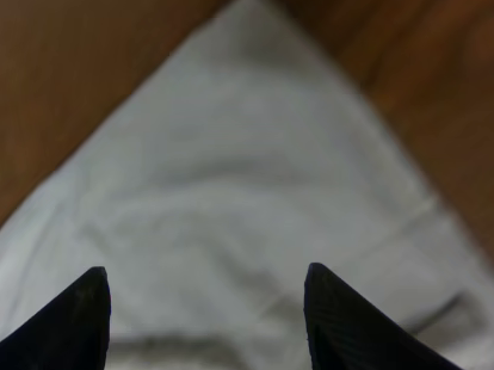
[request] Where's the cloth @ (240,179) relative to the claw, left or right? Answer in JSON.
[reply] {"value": "right"}
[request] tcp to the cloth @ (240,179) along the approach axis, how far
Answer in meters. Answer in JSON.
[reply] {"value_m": 0.114}
